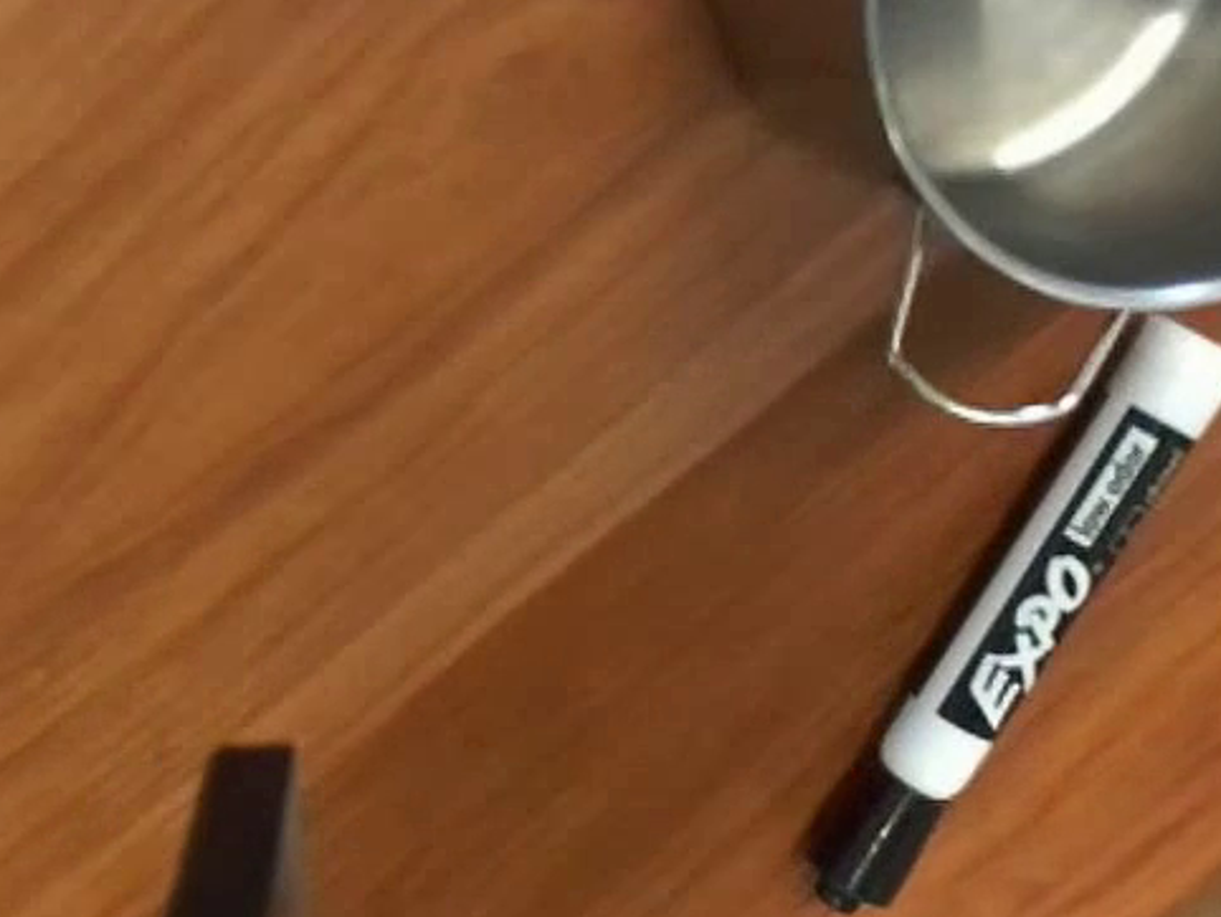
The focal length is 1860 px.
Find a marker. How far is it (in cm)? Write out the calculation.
Position in the image: (1179, 373)
Edge pixels: (829, 905), (1201, 334)
Size in the image = √((1201 - 829)² + (905 - 334)²) = 681 px
True size ≈ 12.1 cm
Depth = focal length × true size / size in the image = 1860 × 12.1 / 681 = 33.0 cm
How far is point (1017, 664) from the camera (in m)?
0.33
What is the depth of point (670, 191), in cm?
29.7
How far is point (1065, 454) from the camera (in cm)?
33.0
